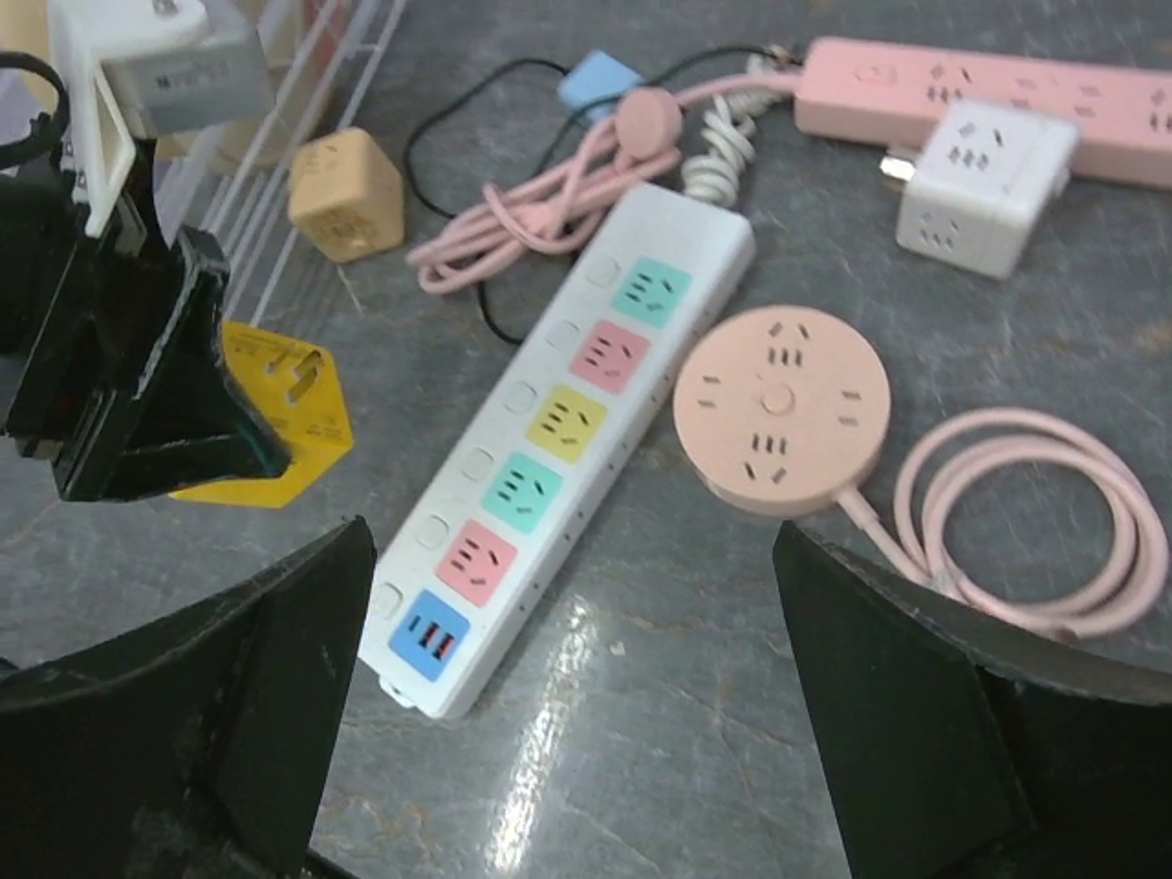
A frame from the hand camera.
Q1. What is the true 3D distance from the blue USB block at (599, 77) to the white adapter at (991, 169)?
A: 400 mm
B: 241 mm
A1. B

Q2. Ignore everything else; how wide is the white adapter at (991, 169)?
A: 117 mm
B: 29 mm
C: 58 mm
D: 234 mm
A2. C

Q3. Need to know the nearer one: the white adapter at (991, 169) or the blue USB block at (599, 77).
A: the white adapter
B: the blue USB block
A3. A

